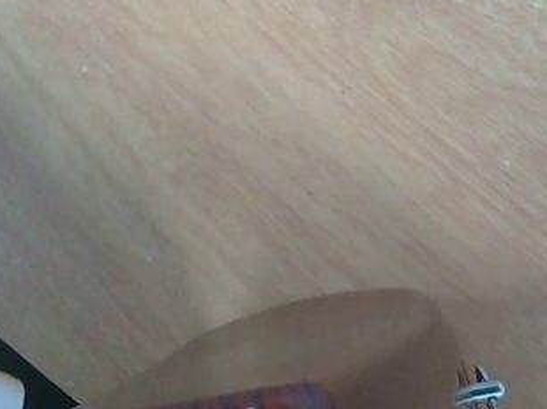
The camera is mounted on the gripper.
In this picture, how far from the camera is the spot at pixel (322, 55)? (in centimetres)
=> Roughly 30.1 centimetres
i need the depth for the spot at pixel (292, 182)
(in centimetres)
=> Roughly 28.6 centimetres
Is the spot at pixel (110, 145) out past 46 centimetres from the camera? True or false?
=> False
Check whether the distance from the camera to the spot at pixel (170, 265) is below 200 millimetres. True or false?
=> False
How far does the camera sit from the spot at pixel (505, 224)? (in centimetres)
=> Roughly 26.2 centimetres
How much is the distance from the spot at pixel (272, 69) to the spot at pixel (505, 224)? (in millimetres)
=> Roughly 117 millimetres
